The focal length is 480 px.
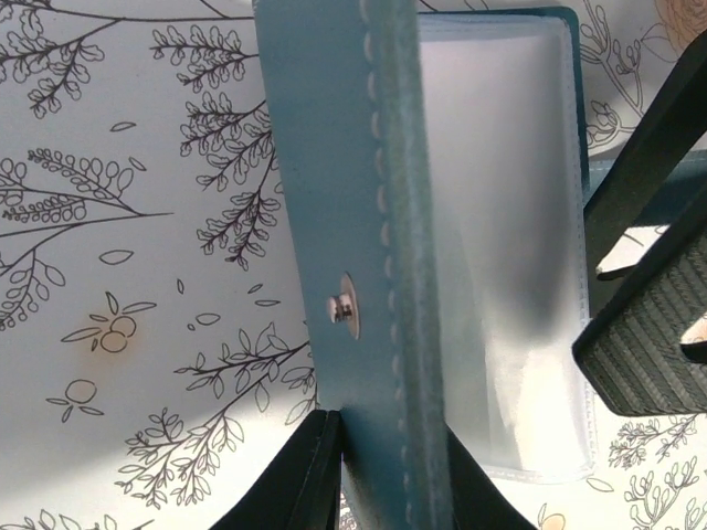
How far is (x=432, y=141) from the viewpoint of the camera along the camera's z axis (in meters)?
0.105

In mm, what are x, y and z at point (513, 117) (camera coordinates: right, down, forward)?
(38, -35, 111)

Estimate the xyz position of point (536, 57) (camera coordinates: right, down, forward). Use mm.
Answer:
(43, -49, 112)

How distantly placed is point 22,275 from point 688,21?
192mm

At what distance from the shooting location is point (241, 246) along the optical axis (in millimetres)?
112

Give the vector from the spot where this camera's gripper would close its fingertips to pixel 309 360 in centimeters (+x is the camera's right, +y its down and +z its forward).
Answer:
(-1.6, -1.0, 2.6)

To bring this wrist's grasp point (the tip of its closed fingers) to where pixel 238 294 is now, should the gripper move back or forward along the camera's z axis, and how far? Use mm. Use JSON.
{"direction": "forward", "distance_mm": 18}

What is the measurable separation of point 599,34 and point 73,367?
160 millimetres

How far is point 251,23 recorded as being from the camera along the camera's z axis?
105 mm

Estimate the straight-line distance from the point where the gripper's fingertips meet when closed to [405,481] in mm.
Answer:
29

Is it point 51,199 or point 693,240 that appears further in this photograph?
point 51,199

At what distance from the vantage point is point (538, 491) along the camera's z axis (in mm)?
151

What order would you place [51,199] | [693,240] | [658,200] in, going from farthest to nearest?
[658,200], [51,199], [693,240]

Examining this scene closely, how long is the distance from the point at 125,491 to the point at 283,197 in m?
0.078

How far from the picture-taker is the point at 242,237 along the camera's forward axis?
112 mm

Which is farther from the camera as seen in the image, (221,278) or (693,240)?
(221,278)

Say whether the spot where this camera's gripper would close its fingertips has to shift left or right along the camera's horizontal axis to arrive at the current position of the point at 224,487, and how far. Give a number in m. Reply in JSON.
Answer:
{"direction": "left", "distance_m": 0.037}

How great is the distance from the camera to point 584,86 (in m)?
0.134

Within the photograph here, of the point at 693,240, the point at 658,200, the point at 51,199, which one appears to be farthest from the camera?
the point at 658,200

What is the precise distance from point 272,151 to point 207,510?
0.293 feet

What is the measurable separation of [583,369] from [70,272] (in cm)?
10.3

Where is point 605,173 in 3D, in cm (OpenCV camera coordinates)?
(6.7, -2.4, 12.5)

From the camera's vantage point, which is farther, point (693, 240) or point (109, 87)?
point (109, 87)

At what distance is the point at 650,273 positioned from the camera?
0.240ft

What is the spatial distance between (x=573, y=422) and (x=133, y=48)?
13.4 centimetres

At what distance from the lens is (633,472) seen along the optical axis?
16.3cm

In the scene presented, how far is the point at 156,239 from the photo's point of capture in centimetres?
10.6
